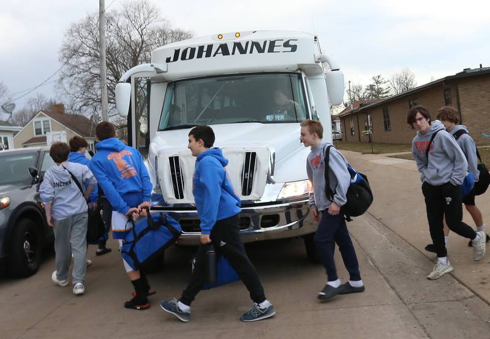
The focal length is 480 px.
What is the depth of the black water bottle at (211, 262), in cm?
414.5
